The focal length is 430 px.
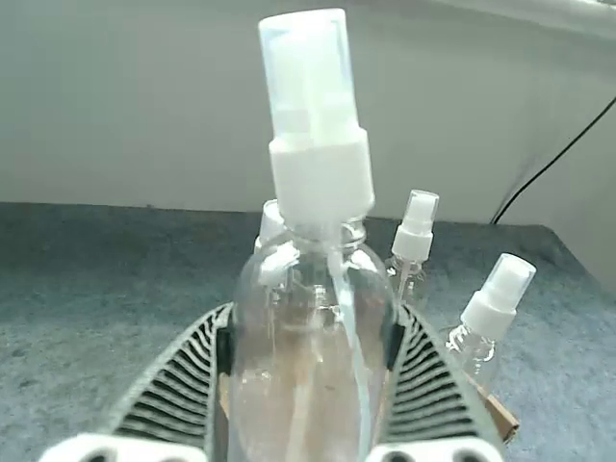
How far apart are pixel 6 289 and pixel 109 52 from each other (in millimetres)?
214

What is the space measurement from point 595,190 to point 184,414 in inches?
25.18

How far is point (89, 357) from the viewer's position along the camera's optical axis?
0.303 meters

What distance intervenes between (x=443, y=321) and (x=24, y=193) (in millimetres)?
426

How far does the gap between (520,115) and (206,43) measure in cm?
34.6

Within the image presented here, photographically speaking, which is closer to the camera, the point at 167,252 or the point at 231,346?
the point at 231,346

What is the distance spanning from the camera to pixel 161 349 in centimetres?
31.9

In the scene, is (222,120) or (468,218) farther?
(468,218)

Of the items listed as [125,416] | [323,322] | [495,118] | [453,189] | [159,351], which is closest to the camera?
[125,416]

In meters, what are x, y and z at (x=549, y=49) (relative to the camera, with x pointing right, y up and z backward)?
(0.240, 0.190, -0.454)

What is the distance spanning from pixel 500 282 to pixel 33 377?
293mm

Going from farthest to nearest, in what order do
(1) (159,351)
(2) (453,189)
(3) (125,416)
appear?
1. (2) (453,189)
2. (1) (159,351)
3. (3) (125,416)

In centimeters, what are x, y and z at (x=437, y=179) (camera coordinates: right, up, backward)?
(14.2, 6.3, -52.5)

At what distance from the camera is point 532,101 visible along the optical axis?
0.486 meters

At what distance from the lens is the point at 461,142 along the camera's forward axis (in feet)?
1.646

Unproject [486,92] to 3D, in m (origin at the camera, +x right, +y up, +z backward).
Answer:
(0.180, 0.150, -0.471)

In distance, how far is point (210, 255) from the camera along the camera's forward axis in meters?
0.418

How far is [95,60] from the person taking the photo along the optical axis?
0.380 metres

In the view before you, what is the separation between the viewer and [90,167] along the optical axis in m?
0.432

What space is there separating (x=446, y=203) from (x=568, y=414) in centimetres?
27.8

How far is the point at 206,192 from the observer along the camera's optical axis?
472mm

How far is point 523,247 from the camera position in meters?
0.543
